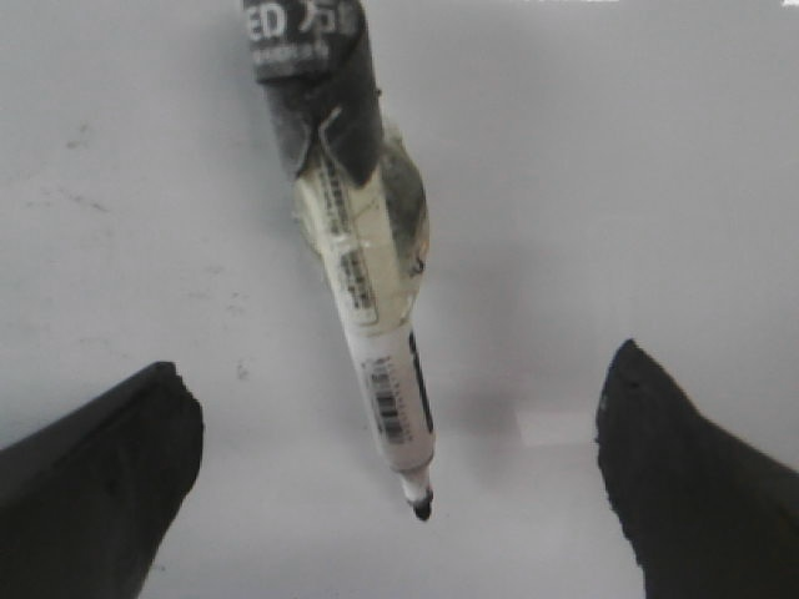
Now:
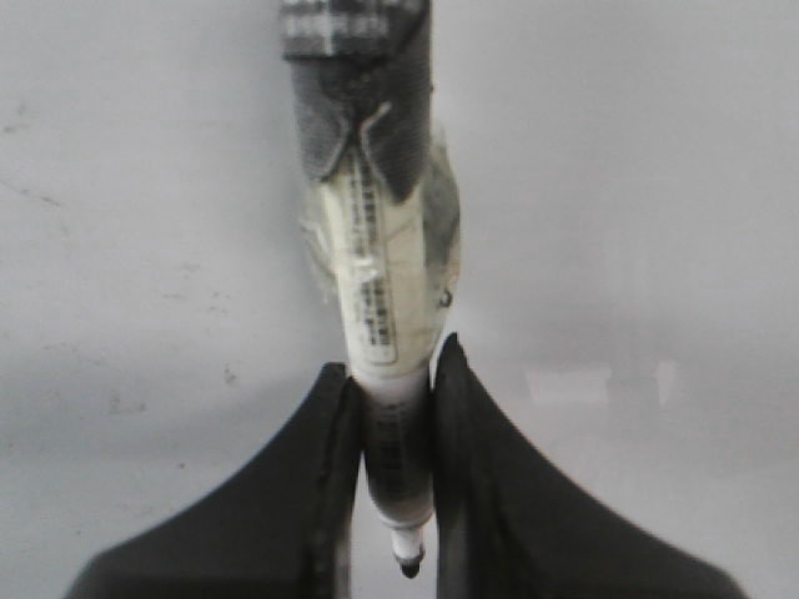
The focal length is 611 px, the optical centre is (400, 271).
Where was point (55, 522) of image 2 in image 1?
hidden
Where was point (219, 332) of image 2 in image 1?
[235, 330]
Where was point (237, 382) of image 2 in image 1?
[250, 377]
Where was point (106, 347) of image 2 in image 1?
[133, 343]
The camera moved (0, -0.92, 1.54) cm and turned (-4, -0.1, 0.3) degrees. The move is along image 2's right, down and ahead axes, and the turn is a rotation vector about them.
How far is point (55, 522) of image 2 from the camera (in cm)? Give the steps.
In image 1: hidden, so can't triangulate
Estimated depth ≈ 15.4 cm
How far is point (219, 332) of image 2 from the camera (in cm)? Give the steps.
In image 1: (235, 330)
Lens distortion: small
With the camera's turn undone = (235, 330) rotated by (4, 0.1, -0.3) degrees = (237, 288)
Disparity in y = 288 − 332 = -44 px
Pixels from centre = 288 − 271 = 17 px
Depth = (focal length × move down − pixels from centre × move ahead) / disparity = (611 × (-0.92) − 17 × 1.54) / (-44) = (-562.12 − 26.18) / (-44) = -588.3 / (-44) = 13.4 cm
